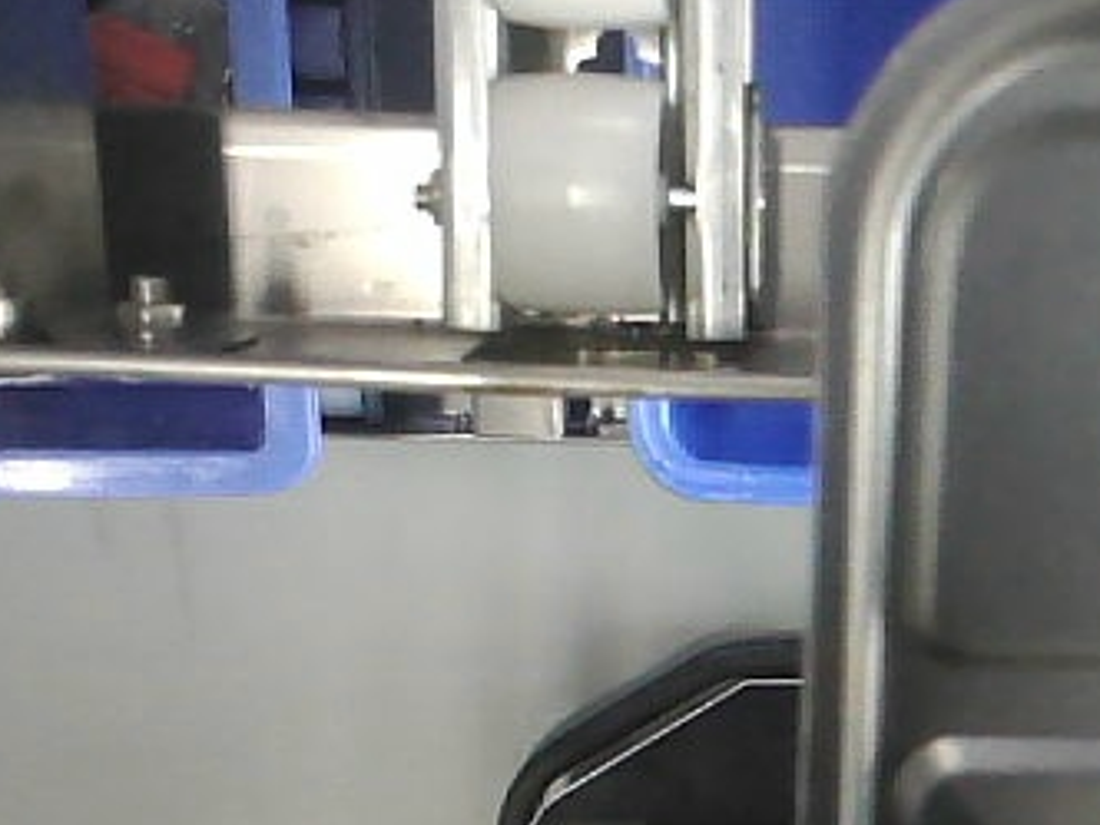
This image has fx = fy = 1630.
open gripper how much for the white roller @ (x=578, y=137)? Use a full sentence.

The white roller @ (x=578, y=137) is roughly 24mm across.

